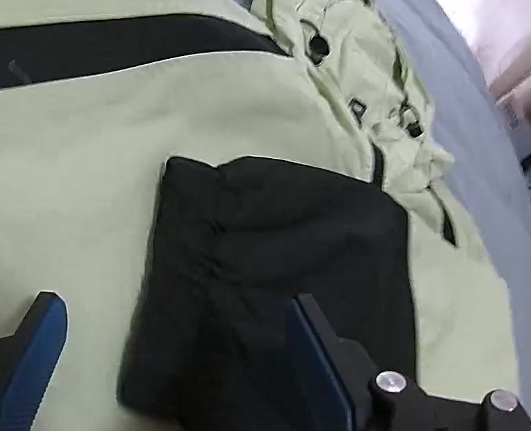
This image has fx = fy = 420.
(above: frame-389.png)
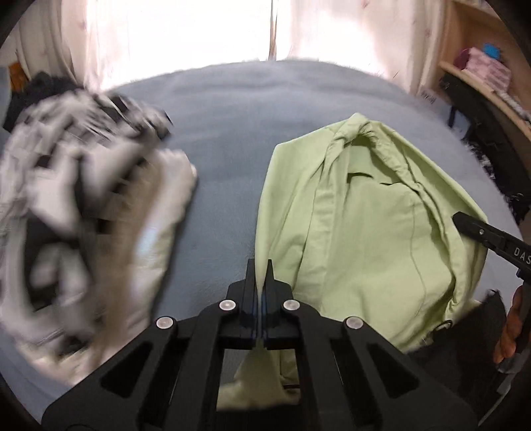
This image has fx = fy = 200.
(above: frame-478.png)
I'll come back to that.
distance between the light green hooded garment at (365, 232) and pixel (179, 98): 0.48 m
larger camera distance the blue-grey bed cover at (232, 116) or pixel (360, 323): The blue-grey bed cover at (232, 116)
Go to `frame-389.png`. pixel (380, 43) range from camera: 0.44 m
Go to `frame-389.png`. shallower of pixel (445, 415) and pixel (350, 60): Pixel (445, 415)
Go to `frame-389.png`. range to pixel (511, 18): 1.28 m
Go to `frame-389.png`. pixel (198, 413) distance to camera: 0.14 m
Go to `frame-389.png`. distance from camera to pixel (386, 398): 0.08 m
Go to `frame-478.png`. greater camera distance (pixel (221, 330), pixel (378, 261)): Pixel (378, 261)
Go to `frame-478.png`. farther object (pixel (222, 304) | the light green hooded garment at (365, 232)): The light green hooded garment at (365, 232)
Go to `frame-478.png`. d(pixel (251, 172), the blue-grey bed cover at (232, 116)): 0.16 m
